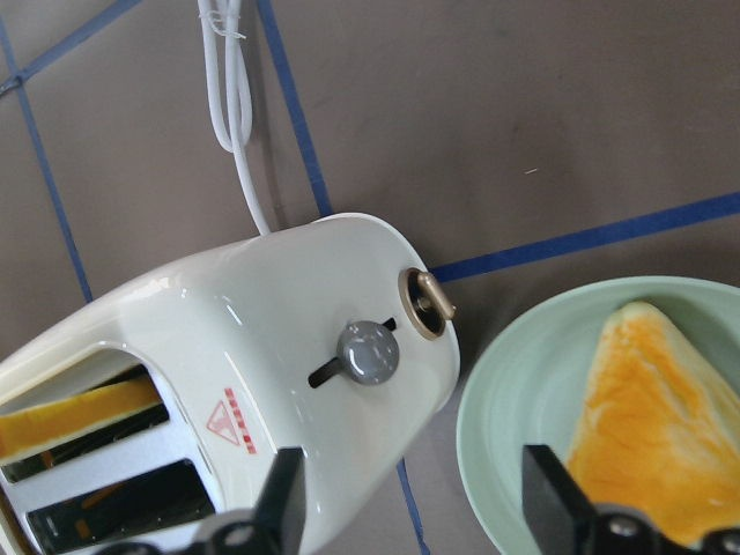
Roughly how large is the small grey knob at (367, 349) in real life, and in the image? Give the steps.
Physical span ≈ 2.3 cm
Edge pixels: (367, 322), (367, 384)
Apparent span = 384 - 322 = 62 px
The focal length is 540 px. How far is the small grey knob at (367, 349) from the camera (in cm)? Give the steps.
Distance from the camera = focal length * physical span / apparent span = 540 * 2.3 / 62 = 20.0 cm
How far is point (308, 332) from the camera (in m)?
0.198
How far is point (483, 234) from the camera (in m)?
0.300
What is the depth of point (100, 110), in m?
0.401
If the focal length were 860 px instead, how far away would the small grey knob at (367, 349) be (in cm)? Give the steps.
Distance from the camera = focal length * physical span / apparent span = 860 * 2.3 / 62 = 31.9 cm
